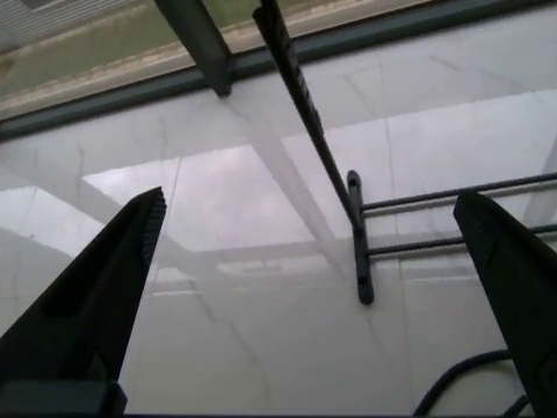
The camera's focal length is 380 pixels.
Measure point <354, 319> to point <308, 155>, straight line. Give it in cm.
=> Around 45.5 centimetres.
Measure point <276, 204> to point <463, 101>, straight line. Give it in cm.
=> Around 54.9 centimetres.
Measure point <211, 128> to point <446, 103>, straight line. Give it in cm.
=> Around 66.7 centimetres.
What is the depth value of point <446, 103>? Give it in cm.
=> Its depth is about 98.4 centimetres.
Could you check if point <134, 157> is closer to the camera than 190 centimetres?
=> Yes.
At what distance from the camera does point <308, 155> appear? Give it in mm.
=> That's 1048 millimetres.
